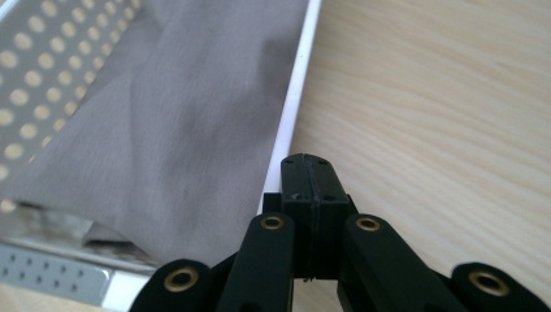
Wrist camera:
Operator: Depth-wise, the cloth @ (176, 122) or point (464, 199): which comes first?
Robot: point (464, 199)
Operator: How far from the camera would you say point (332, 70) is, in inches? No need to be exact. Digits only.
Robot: 8
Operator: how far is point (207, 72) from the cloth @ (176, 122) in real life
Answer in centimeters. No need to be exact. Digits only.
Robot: 5
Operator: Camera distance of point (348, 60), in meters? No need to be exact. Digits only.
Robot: 0.22
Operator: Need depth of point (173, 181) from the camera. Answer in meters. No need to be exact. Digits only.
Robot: 0.18
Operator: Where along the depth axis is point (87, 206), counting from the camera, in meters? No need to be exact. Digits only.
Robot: 0.18
